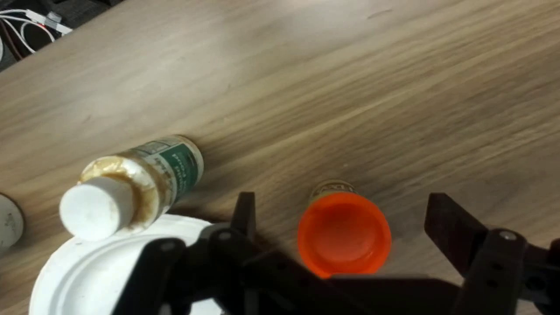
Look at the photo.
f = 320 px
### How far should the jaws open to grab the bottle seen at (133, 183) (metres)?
Approx. 0.039 metres.

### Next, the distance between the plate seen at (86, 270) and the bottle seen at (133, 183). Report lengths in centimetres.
Approx. 13.8 centimetres.

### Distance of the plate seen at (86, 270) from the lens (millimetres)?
Approx. 242 millimetres.

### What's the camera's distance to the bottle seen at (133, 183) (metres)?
Approx. 0.152 metres.

